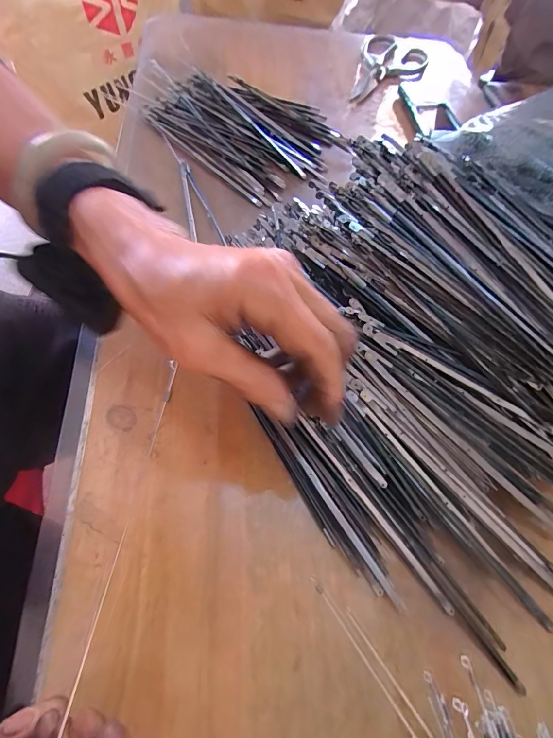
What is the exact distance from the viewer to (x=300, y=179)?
39.1 cm

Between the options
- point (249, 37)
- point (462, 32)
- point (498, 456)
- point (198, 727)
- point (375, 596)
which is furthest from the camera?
point (462, 32)

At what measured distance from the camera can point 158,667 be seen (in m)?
0.19

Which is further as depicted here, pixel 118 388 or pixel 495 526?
pixel 118 388

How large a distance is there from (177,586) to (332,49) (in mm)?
716

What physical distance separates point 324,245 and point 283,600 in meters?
0.23

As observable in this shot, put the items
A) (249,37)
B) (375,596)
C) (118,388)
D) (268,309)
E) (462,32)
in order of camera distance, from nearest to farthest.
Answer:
1. (268,309)
2. (375,596)
3. (118,388)
4. (249,37)
5. (462,32)

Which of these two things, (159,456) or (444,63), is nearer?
(159,456)

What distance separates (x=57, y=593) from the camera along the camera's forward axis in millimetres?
200

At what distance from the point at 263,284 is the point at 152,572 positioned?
17.7 centimetres

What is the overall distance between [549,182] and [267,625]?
0.47 m

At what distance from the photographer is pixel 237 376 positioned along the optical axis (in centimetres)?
17.1

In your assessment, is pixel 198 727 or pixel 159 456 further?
pixel 159 456

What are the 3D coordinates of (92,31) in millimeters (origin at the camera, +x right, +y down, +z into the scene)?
(-358, -657, 707)

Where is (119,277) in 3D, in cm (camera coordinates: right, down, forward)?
(-7.6, -4.4, 17.6)

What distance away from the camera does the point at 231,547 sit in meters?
0.22

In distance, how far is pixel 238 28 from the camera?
0.54 metres

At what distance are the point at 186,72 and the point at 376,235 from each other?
36.7 centimetres

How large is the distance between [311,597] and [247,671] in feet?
0.16

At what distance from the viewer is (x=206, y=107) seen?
41.7 cm

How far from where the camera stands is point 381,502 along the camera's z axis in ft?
0.76

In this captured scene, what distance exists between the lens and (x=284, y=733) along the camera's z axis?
18.2 cm

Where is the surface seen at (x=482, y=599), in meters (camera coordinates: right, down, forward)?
(0.126, 0.141, 0.222)
